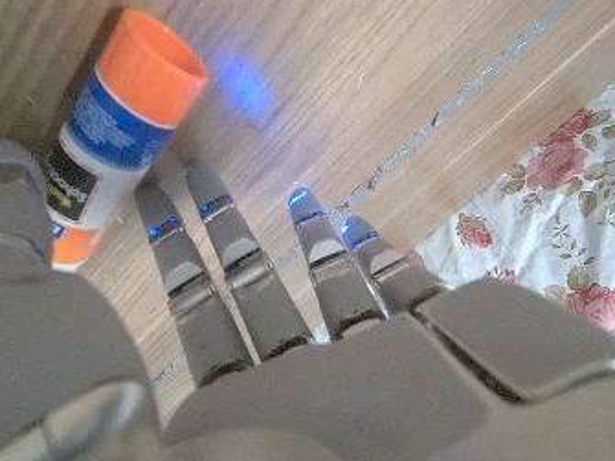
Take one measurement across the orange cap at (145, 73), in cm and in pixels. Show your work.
Real size ≈ 2.6 cm
Opposite edges: (124, 103), (175, 33)
Apparent size = √((175 - 124)² + (103 - 33)²) = 87 px
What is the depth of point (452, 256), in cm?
51.2
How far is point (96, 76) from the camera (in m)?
0.114
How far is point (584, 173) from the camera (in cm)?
44.5
